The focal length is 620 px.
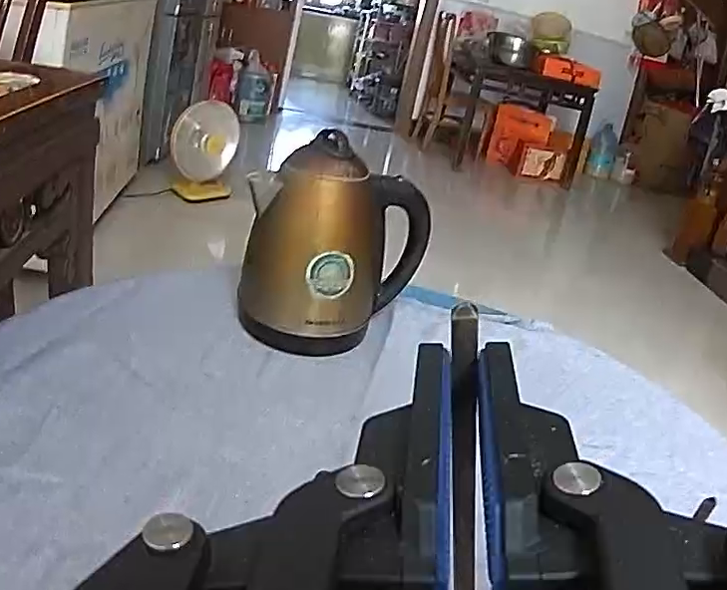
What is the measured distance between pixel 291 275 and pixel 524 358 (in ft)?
1.000

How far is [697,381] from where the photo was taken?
6.490 ft

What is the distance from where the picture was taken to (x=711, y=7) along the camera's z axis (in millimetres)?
4222

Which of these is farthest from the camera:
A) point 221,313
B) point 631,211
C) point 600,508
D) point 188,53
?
point 631,211

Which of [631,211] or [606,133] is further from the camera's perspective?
[606,133]

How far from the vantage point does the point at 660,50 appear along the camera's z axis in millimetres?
4357

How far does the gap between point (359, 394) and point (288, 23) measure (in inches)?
166.88

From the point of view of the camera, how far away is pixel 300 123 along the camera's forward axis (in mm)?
4168

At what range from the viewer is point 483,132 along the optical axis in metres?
4.313

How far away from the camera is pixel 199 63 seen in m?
3.368

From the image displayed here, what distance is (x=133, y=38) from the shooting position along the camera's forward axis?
6.973ft

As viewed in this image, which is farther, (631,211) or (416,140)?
(416,140)

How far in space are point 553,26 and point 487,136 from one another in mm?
1022

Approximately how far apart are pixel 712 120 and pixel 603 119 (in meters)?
1.991

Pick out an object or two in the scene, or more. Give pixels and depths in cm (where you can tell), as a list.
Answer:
- chopstick (462, 567)
- round table (56, 418): 49.2 cm
- kettle (330, 263): 63.5 cm

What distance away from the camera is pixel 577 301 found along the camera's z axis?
8.021ft

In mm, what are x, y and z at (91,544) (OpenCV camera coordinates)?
(-201, 185, 388)

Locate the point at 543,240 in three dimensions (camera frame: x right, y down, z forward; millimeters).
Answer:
(918, -270, 3036)
